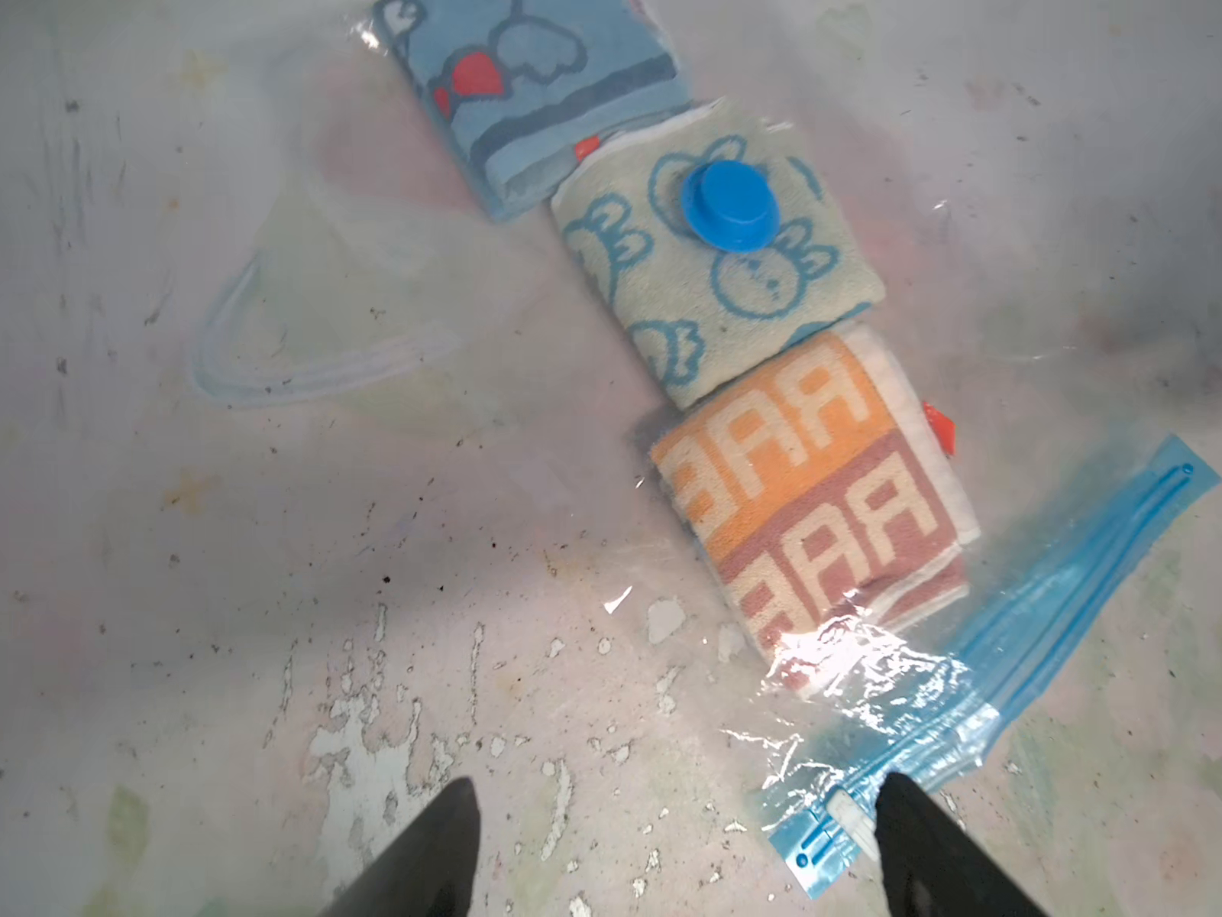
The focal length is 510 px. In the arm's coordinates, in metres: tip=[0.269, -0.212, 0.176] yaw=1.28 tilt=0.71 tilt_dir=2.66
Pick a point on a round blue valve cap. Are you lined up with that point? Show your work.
Round blue valve cap: at (730, 205)
Where the gripper would land if it went straight down: (625, 679)
Offset right in the image ≈ 0.046 m
Offset up in the image ≈ 0.218 m
Image right, in the arm's axes = (cos(yaw), sin(yaw)) = (cos(1.28), sin(1.28)) = (0.287, 0.958)
Image up, in the arm's axes = (-sin(yaw), cos(yaw)) = (-0.958, 0.287)
Move = offset right × image right + offset up × image up = 0.046 × (0.287, 0.958) + 0.218 × (-0.958, 0.287) = (-0.196, 0.107) m
New position = tip + move = (0.269, -0.212) + (-0.196, 0.107) = (0.073, -0.105) m
Length of the move = √((-0.196)² + 0.107²) = 0.223 m
Lined up (within 0.02 m)? 0.223 ≥ 0.02, so no
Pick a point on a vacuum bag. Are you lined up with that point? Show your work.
Vacuum bag: at (841, 715)
Where the gripper would land if it went straight down: (625, 679)
Offset right in the image ≈ 0.109 m
Offset up in the image ≈ -0.019 m
Image right, in the arm's axes = (cos(yaw), sin(yaw)) = (cos(1.28), sin(1.28)) = (0.287, 0.958)
Image up, in the arm's axes = (-sin(yaw), cos(yaw)) = (-0.958, 0.287)
Move = offset right × image right + offset up × image up = 0.109 × (0.287, 0.958) + (-0.019) × (-0.958, 0.287) = (0.049, 0.099) m
New position = tip + move = (0.269, -0.212) + (0.049, 0.099) = (0.318, -0.113) m
Length of the move = √(0.049² + 0.099²) = 0.110 m
Lined up (within 0.02 m)? 0.110 ≥ 0.02, so no
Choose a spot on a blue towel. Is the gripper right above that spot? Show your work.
Blue towel: at (516, 86)
Where the gripper would land if it went straight down: (625, 679)
Offset right in the image ≈ -0.067 m
Offset up in the image ≈ 0.296 m
Image right, in the arm's axes = (cos(yaw), sin(yaw)) = (cos(1.28), sin(1.28)) = (0.287, 0.958)
Image up, in the arm's axes = (-sin(yaw), cos(yaw)) = (-0.958, 0.287)
Move = offset right × image right + offset up × image up = -0.067 × (0.287, 0.958) + 0.296 × (-0.958, 0.287) = (-0.303, 0.021) m
New position = tip + move = (0.269, -0.212) + (-0.303, 0.021) = (-0.034, -0.191) m
Length of the move = √((-0.303)² + 0.021²) = 0.304 m
Lined up (within 0.02 m)? 0.304 ≥ 0.02, so no
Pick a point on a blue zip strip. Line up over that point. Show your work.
Blue zip strip: at (1072, 604)
Where the gripper would land if it went straight down: (625, 679)
Offset right in the image ≈ 0.252 m
Offset up in the image ≈ 0.033 m
Image right, in the arm's axes = (cos(yaw), sin(yaw)) = (cos(1.28), sin(1.28)) = (0.287, 0.958)
Image up, in the arm's axes = (-sin(yaw), cos(yaw)) = (-0.958, 0.287)
Move = offset right × image right + offset up × image up = 0.252 × (0.287, 0.958) + 0.033 × (-0.958, 0.287) = (0.041, 0.251) m
New position = tip + move = (0.269, -0.212) + (0.041, 0.251) = (0.310, 0.039) m
Length of the move = √(0.041² + 0.251²) = 0.254 m
Already lined up (within 0.02 m)? 0.254 ≥ 0.02, so no
